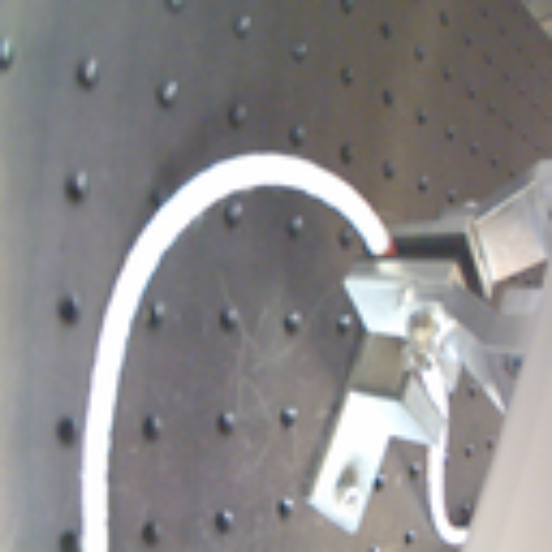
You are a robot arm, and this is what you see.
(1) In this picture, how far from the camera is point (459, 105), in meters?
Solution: 0.233 m
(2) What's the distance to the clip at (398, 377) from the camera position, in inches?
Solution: 6.4 in
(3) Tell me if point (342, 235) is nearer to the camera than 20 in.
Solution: yep
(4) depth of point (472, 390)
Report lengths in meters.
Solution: 0.233 m
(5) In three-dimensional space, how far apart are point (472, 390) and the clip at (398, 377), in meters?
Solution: 0.097 m
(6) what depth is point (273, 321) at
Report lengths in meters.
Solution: 0.158 m
